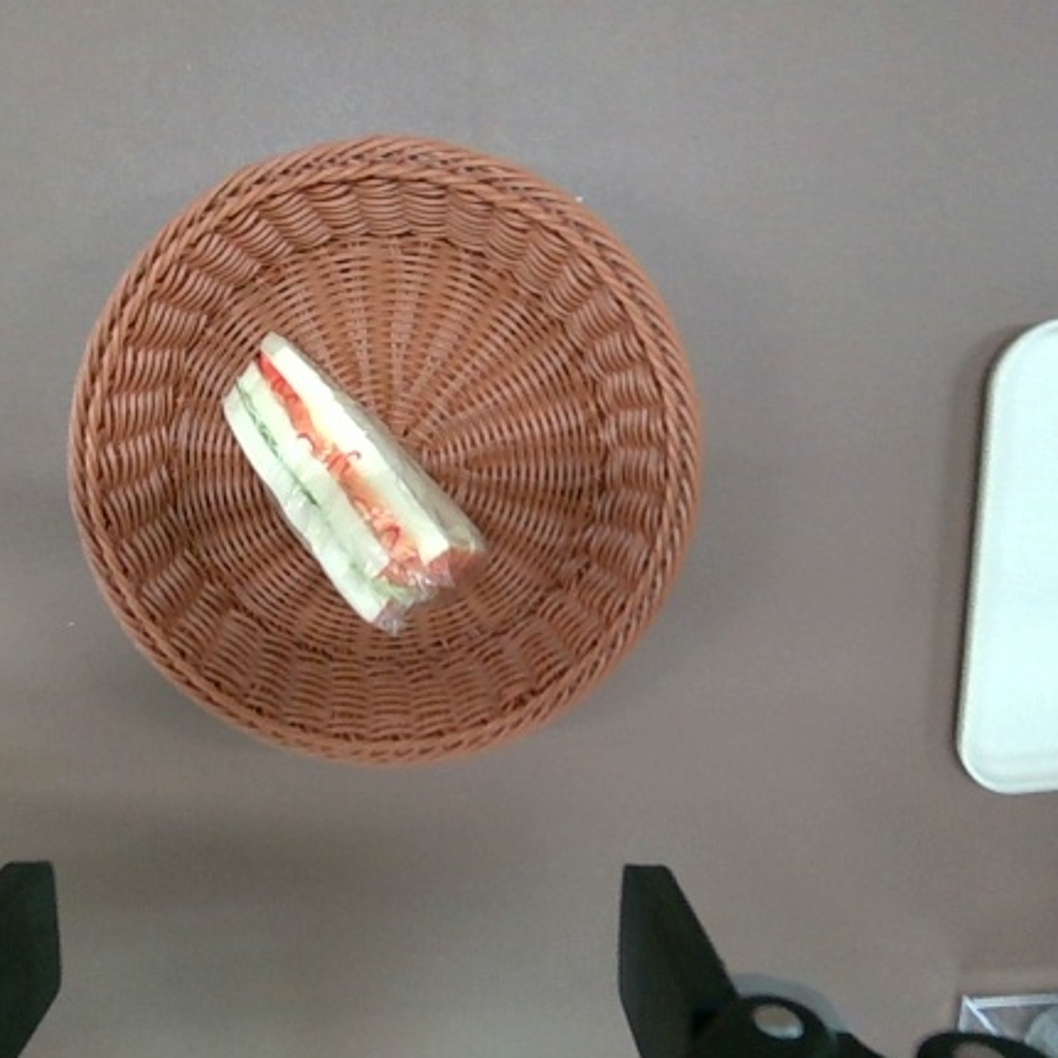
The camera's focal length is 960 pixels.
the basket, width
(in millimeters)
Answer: I'd put it at 288mm.
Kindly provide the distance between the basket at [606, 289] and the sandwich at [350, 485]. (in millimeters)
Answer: Somewhere around 146mm.
